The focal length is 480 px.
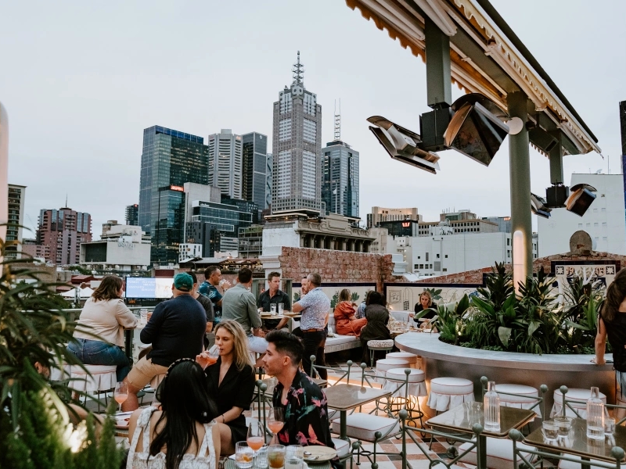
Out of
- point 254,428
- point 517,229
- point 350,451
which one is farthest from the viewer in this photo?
point 517,229

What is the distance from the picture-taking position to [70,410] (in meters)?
1.25

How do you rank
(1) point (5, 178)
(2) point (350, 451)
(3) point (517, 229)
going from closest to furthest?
(1) point (5, 178) → (2) point (350, 451) → (3) point (517, 229)

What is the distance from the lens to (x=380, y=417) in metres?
3.91

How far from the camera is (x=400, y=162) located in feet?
18.2

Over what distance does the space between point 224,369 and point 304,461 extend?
1.35 m

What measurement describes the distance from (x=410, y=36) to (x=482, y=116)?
0.96 meters

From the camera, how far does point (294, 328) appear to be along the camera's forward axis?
7885 millimetres

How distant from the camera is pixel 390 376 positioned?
5.26 m

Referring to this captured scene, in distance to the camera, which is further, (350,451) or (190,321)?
(190,321)

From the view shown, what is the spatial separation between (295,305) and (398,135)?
2.71 m

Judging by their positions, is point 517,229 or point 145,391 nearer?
point 145,391

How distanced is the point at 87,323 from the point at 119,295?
407 mm

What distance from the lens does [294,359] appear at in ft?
9.70

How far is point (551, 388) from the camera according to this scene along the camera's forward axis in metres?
4.78

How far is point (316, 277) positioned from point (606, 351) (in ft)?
11.6

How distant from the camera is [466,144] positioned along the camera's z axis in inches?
175

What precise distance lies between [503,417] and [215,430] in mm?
2040

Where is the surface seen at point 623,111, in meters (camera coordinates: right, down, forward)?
(18.36, -7.29, 28.48)

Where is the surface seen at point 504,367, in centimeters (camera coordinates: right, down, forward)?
(193, 134, 484)

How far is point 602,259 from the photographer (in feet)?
37.9

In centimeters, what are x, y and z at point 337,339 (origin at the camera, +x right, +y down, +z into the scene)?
(44, 187, 850)

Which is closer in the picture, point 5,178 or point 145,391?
point 5,178
